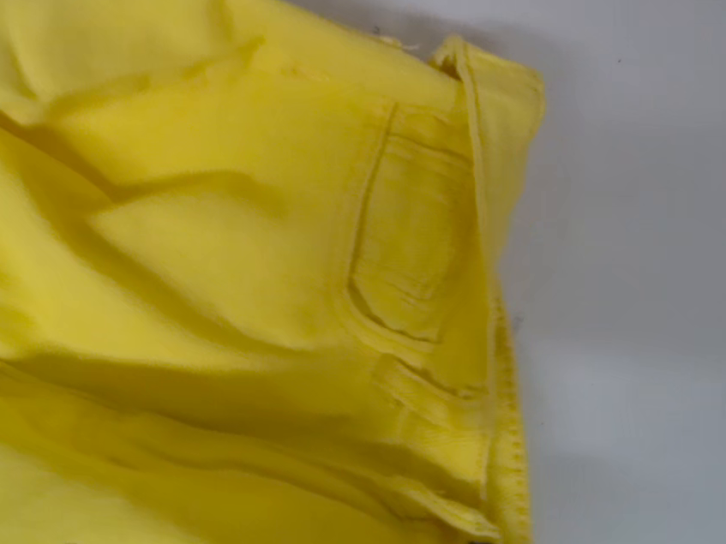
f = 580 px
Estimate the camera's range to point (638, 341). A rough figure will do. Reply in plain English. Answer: 0.27 m.
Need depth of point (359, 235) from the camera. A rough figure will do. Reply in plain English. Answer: I'd estimate 0.25 m.
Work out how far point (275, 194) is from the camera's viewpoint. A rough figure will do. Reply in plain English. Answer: 0.24 m.
